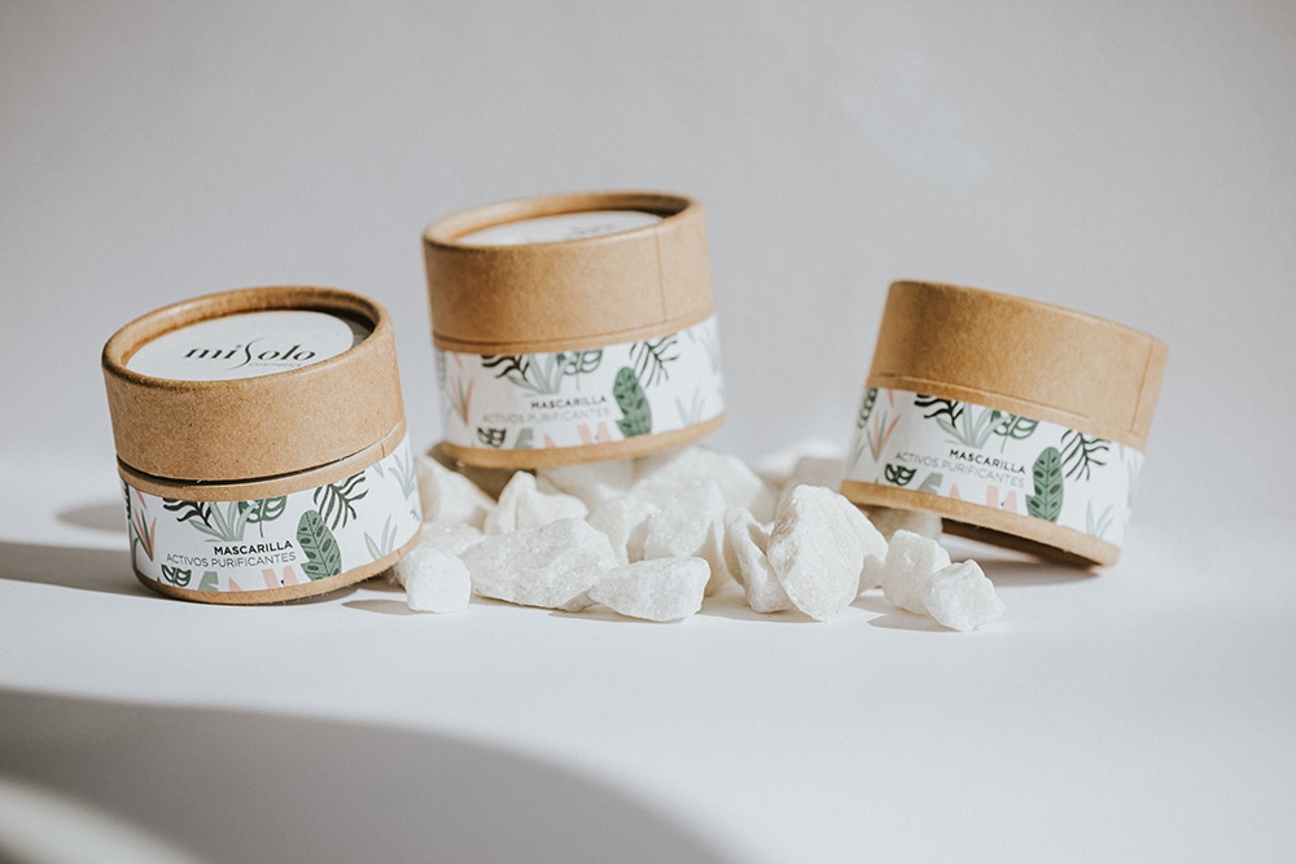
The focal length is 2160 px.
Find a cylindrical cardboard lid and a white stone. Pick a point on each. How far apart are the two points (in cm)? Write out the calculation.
Cylindrical cardboard lid: at (253, 403), depth ≈ 48.1 cm
White stone: at (542, 565), depth ≈ 50.7 cm
Gap in the image plane ≈ 7.4 cm
Depth gap = 50.7 - 48.1 = 2.6 cm
Distance = sqrt(gap in the image plane^2 + depth gap^2) = sqrt(7.4^2 + 2.6^2) = 7.8 cm
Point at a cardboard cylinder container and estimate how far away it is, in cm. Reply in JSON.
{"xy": [1007, 419], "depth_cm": 52.1}
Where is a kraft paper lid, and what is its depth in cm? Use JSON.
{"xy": [1019, 359], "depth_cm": 51.9}
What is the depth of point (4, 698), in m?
0.460
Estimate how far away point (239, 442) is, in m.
0.482
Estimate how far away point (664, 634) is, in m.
0.492
